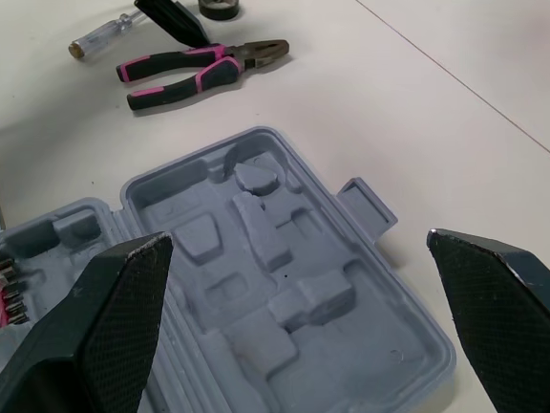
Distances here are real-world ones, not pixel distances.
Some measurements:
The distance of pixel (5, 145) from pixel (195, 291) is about twenty centimetres.
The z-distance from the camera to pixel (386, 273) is twenty-one centimetres.
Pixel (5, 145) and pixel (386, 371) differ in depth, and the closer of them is pixel (386, 371).
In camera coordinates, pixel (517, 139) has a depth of thirty centimetres.
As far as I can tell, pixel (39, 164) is twenty-seven centimetres from the camera.
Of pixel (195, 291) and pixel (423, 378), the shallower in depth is pixel (423, 378).
